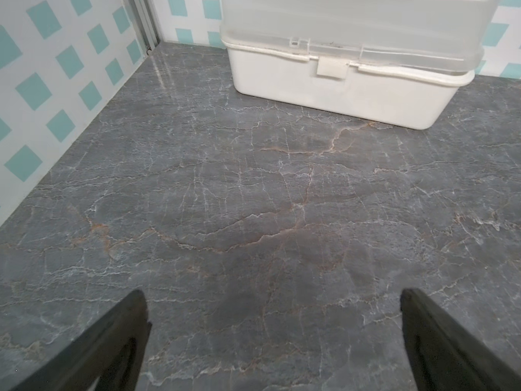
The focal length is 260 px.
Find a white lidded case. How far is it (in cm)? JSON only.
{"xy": [337, 94], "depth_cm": 29.1}
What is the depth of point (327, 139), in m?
0.294
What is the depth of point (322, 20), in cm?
24.2
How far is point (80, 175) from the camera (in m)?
0.266
